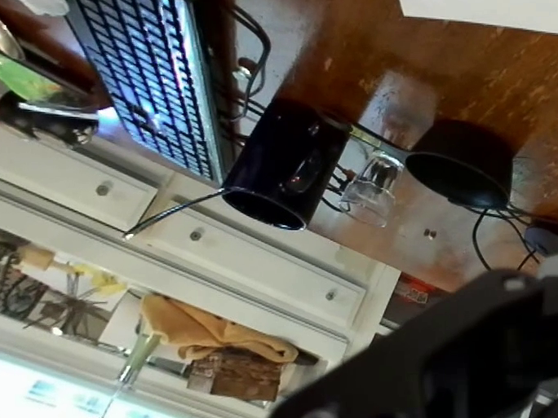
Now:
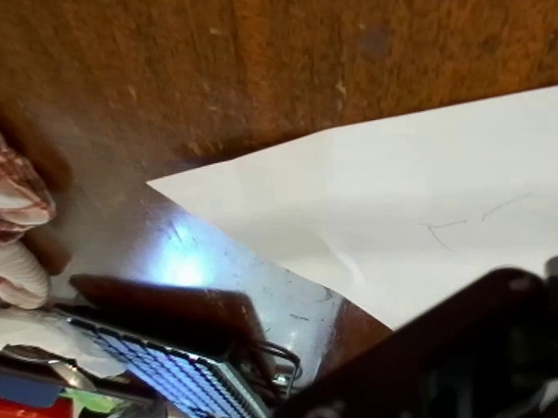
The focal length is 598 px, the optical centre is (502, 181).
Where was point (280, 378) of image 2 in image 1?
[240, 73]
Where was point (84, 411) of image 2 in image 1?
[7, 95]
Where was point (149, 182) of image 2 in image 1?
out of view
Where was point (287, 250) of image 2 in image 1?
out of view
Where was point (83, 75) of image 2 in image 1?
out of view
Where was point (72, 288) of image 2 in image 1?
out of view
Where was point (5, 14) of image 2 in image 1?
out of view
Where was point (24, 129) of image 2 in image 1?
out of view
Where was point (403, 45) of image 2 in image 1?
out of view
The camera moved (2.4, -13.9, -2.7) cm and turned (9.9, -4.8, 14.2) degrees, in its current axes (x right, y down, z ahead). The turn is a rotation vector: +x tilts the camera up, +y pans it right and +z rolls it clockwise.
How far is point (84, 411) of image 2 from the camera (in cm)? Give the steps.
Same point in image 1: (7, 95)
Lens distortion: small
With the camera's turn undone = (7, 95) rotated by (-9.9, 4.8, -14.2) degrees = (89, 311)
Shift in y = 311 − 411 = -100 px
Pixels from centre = 311 − 181 = 130 px
Depth = (focal length × move down − pixels from centre × move ahead) ÷ shift = (598 × (-13.9) − 130 × (-2.7)) ÷ (-100) = (-8312.2 − (-351)) ÷ (-100) = -7961.2 ÷ (-100) = 79.6 cm
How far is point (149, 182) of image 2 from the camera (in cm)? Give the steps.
Same point in image 1: out of view, so can't triangulate
Estimated depth ≈ 28.1 cm
